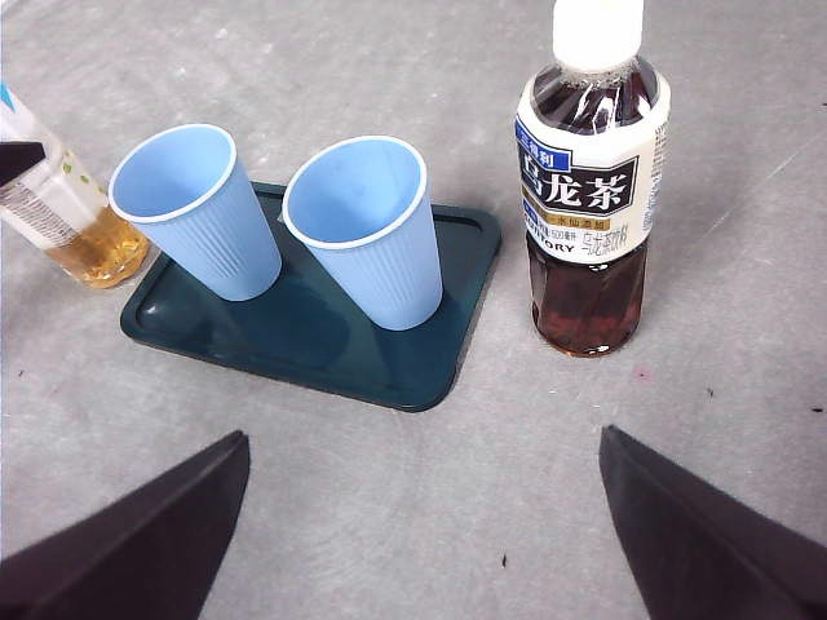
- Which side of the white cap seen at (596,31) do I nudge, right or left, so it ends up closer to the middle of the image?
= right
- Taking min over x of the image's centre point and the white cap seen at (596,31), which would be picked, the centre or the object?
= the centre
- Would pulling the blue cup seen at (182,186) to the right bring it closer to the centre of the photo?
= yes
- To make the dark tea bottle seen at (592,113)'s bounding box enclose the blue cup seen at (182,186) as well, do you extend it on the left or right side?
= left
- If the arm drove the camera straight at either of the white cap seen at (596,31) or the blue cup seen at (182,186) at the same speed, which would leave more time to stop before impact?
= the blue cup
